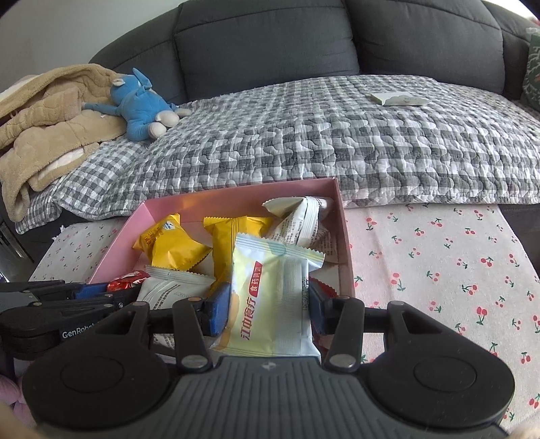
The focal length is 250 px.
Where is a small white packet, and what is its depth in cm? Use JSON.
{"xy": [300, 227], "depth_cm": 21.0}
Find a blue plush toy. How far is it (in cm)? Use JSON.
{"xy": [149, 116], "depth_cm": 56.7}
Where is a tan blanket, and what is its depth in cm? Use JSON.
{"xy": [64, 133], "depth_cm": 51.0}
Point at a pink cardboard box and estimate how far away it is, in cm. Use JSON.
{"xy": [242, 200], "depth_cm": 28.1}
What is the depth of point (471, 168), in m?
0.227
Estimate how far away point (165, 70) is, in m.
0.678
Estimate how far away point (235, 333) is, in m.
0.120
